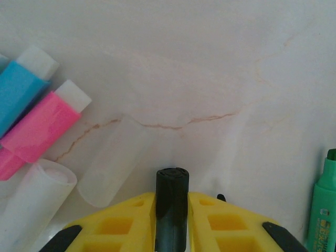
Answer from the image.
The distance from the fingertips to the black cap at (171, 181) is 1.3 cm.
